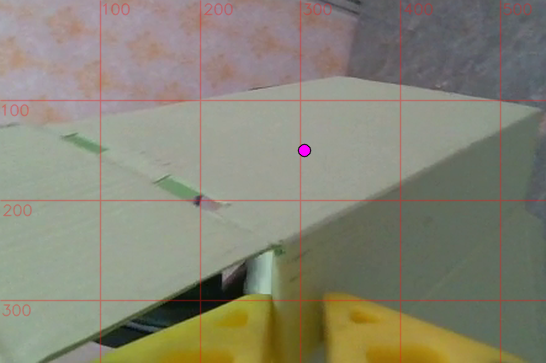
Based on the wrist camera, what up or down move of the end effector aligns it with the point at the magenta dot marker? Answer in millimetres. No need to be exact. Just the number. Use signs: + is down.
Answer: -12
